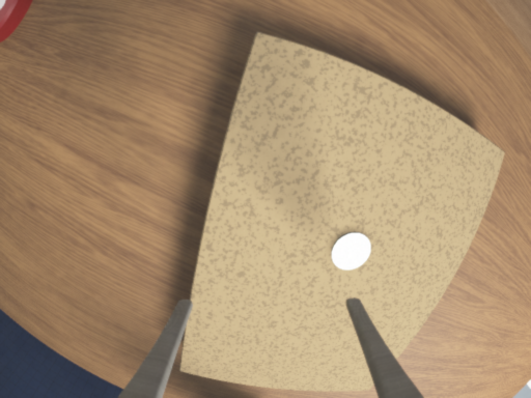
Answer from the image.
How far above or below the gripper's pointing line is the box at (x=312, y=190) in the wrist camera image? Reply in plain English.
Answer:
Offset is 5 centimeters up.
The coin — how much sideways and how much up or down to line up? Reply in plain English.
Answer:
Approximately 5 centimeters right and 1 centimeter up.
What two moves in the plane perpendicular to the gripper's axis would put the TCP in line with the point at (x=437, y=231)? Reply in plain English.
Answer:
Adjust 11 centimeters right and 2 centimeters up.
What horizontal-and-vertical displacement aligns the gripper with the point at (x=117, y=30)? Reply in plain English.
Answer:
10 centimeters left and 15 centimeters up.
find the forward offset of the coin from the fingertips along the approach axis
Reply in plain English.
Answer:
Looks like 3 centimeters.
